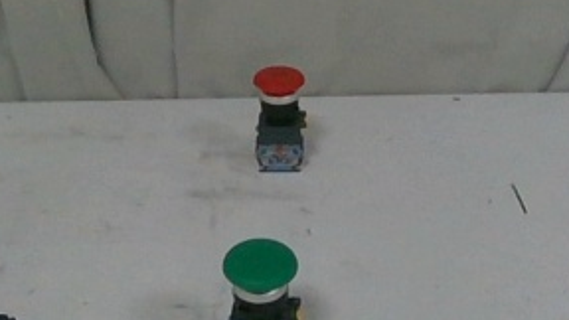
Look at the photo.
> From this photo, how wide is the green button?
0.038 metres
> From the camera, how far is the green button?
0.412 metres
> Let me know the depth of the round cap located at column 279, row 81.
0.579 metres
